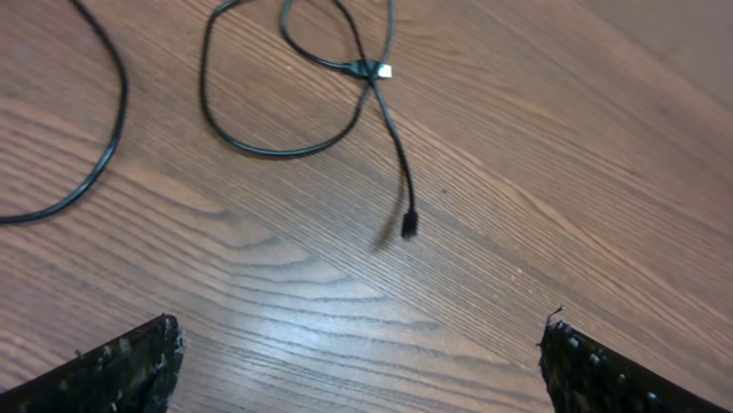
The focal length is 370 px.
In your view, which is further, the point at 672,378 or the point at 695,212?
the point at 695,212

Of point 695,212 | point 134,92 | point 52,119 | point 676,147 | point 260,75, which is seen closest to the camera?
point 52,119

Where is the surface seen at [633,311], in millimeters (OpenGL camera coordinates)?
(266, -103, -367)

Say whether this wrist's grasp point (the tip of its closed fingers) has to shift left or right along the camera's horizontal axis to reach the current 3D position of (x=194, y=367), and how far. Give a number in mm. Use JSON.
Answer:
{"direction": "left", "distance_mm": 105}

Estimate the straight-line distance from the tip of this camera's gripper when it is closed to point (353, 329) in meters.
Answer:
0.180

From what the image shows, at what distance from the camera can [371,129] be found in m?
0.333

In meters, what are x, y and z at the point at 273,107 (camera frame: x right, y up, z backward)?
(-0.078, 0.082, -0.306)

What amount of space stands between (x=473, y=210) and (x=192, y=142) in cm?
24.1

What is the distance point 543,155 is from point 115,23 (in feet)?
1.346

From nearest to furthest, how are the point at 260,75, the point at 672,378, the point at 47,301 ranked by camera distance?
1. the point at 47,301
2. the point at 260,75
3. the point at 672,378

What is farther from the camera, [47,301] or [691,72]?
[691,72]

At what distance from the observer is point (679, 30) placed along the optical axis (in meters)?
0.532

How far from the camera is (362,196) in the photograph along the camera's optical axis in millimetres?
307

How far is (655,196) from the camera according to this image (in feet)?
1.456

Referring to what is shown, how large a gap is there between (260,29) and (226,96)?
0.080 meters

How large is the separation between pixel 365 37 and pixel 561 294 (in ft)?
1.016

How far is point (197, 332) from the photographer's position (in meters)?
0.233

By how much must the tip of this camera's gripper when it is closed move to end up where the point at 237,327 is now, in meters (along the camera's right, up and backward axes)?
(-0.084, -0.044, -0.146)

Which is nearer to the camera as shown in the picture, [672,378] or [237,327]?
[237,327]

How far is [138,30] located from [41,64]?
69mm

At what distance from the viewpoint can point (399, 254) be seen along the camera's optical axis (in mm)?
300

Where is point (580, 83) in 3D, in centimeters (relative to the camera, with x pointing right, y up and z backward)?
(27.1, 15.8, -47.0)

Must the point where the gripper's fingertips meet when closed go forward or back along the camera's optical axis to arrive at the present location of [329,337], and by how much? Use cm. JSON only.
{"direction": "forward", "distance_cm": 16.4}

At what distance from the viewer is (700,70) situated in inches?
22.16

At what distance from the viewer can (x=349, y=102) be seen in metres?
0.334

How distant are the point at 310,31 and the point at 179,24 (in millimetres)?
112

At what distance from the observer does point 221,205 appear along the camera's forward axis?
0.869 feet
